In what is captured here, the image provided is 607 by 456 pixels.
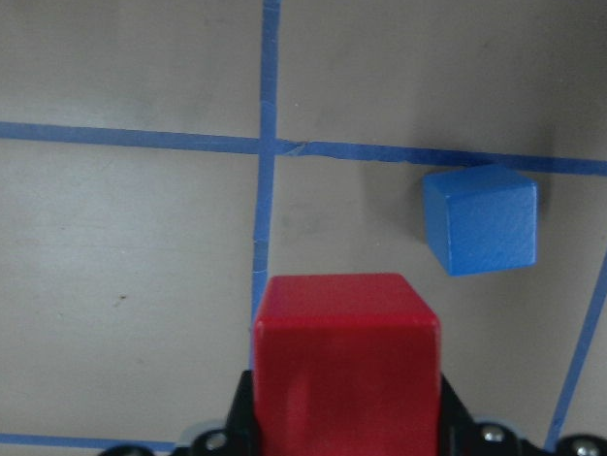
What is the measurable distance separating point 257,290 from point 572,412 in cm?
26.3

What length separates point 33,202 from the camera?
287 millimetres

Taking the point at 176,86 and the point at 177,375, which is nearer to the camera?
the point at 176,86

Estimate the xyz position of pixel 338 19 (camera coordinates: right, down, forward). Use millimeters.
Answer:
(20, -117, 255)

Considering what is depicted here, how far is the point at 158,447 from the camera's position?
352 mm

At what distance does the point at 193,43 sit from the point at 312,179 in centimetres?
10.5

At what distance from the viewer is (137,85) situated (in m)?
0.27

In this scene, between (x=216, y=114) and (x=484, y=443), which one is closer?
(x=484, y=443)

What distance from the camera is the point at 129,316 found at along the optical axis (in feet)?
1.03

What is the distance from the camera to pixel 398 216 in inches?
11.52

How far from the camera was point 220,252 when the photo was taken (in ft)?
0.98

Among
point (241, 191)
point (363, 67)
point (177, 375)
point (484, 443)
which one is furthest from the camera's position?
point (177, 375)

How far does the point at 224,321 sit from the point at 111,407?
0.12m

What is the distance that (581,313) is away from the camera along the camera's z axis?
31.7 cm

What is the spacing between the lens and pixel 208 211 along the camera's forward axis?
29.0 centimetres

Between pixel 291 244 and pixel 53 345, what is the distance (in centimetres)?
18.6

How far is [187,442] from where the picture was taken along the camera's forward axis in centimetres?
34.8

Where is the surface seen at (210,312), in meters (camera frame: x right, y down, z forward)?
(-0.064, 0.059, 0.314)

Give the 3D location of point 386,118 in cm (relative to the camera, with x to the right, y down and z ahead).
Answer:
(5.0, -6.6, 27.2)

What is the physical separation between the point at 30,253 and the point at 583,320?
384 mm

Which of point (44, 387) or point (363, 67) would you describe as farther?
point (44, 387)

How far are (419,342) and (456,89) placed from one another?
0.20m

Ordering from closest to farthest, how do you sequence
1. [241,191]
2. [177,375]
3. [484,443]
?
[484,443], [241,191], [177,375]
